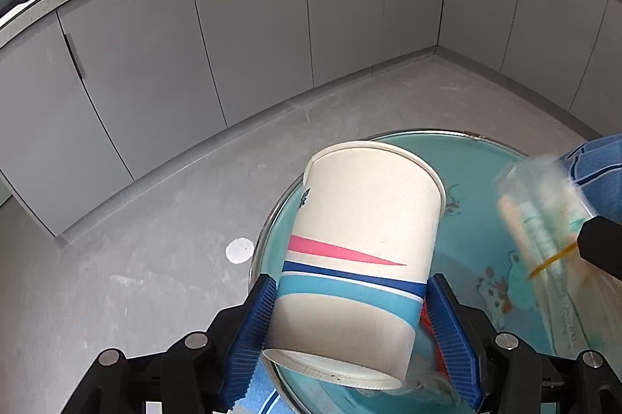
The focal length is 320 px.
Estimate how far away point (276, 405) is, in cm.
29.3
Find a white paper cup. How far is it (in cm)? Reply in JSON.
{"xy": [350, 296], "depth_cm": 9.4}
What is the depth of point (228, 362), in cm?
6.8
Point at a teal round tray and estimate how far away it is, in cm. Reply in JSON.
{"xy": [481, 254], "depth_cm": 28.5}
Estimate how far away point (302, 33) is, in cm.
102.2
